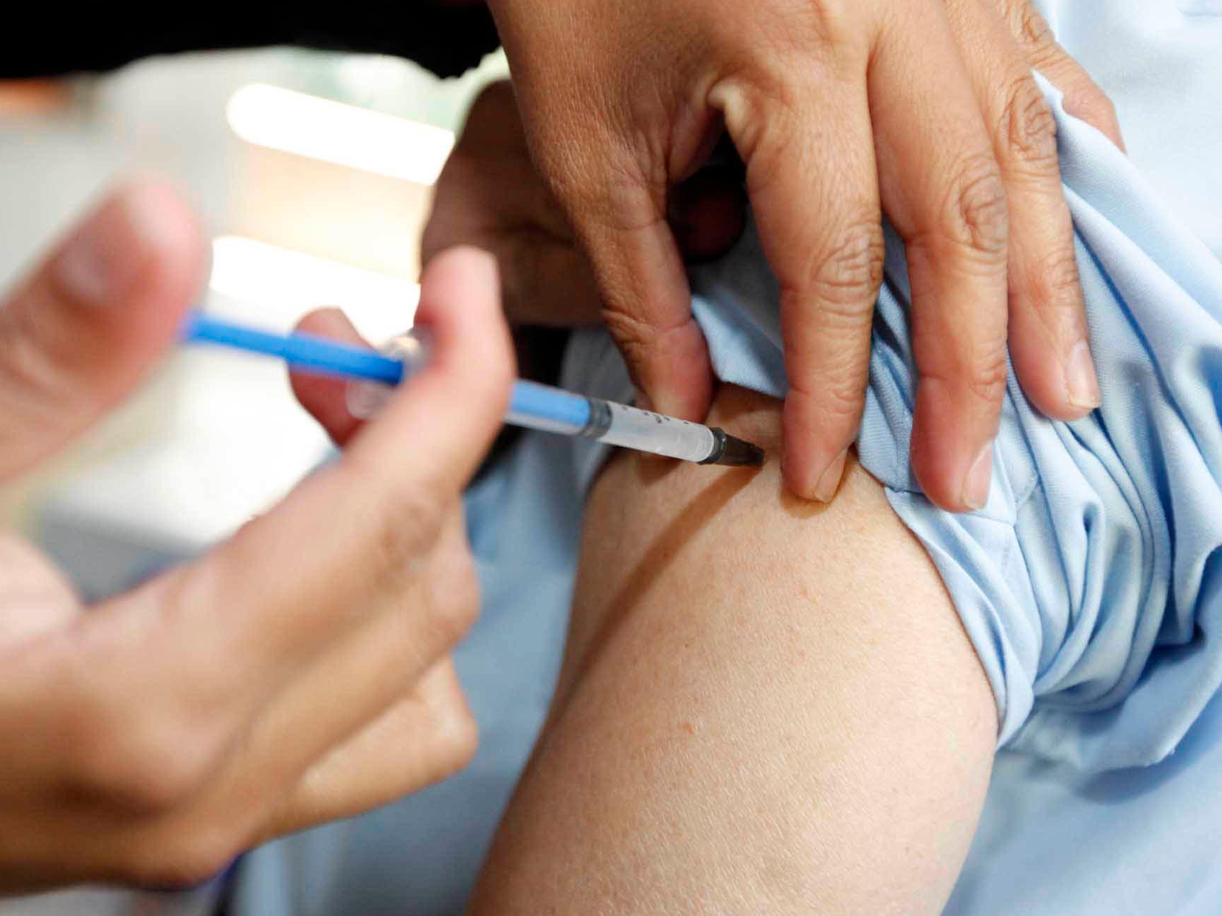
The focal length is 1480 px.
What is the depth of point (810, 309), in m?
0.318
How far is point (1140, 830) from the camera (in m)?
0.339
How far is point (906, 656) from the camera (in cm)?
31.6
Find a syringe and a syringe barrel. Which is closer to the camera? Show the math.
Syringe: pixel (519, 411), depth: about 27.5 cm
Syringe barrel: pixel (653, 432), depth: about 31.1 cm
Comparison: 27.5 < 31.1
Answer: syringe
